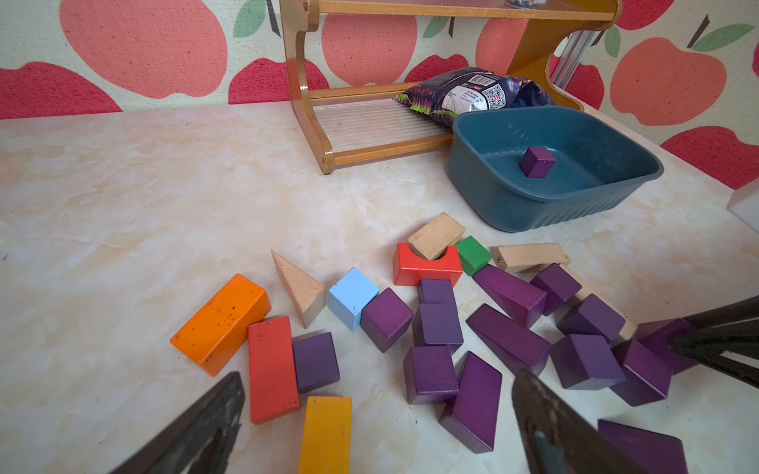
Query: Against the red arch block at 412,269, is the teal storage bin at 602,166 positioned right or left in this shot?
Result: right
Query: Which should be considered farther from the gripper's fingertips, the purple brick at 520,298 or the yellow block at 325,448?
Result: the purple brick
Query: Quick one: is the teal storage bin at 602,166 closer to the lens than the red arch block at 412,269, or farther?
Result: farther
